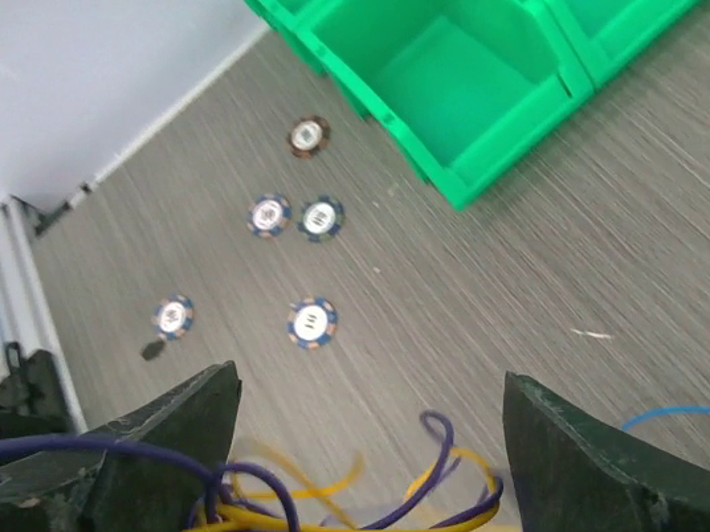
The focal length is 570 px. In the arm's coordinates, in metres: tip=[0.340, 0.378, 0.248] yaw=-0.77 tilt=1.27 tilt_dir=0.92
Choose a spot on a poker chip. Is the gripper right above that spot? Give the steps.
Poker chip: at (311, 324)
Going straight down, the gripper lands at: (511, 472)
Offset right in the picture ≈ -0.141 m
Offset up in the picture ≈ 0.114 m
Picture right, in the arm's axes = (cos(yaw), sin(yaw)) = (cos(-0.77), sin(-0.77)) = (0.718, -0.696)
Picture up, in the arm's axes = (-sin(yaw), cos(yaw)) = (0.696, 0.718)
Move = offset right * picture right + offset up * picture up = -0.141 * (0.718, -0.696) + 0.114 * (0.696, 0.718) = (-0.022, 0.180) m
Goal = tip + move = (0.340, 0.378) + (-0.022, 0.180) = (0.318, 0.558) m
Length of the move = sqrt((-0.022)^2 + 0.180^2) = 0.181 m
Lined up (within 0.02 m)? 0.181 >= 0.02, so no
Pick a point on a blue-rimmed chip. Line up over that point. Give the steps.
Blue-rimmed chip: at (269, 215)
Going straight down, the gripper lands at: (511, 472)
Offset right in the picture ≈ -0.185 m
Offset up in the picture ≈ 0.218 m
Picture right, in the arm's axes = (cos(yaw), sin(yaw)) = (cos(-0.77), sin(-0.77)) = (0.718, -0.696)
Picture up, in the arm's axes = (-sin(yaw), cos(yaw)) = (0.696, 0.718)
Move = offset right * picture right + offset up * picture up = -0.185 * (0.718, -0.696) + 0.218 * (0.696, 0.718) = (0.019, 0.285) m
Goal = tip + move = (0.340, 0.378) + (0.019, 0.285) = (0.359, 0.663) m
Length of the move = sqrt(0.019^2 + 0.285^2) = 0.286 m
Lined up to begin with (within 0.02 m)? 0.286 >= 0.02, so no
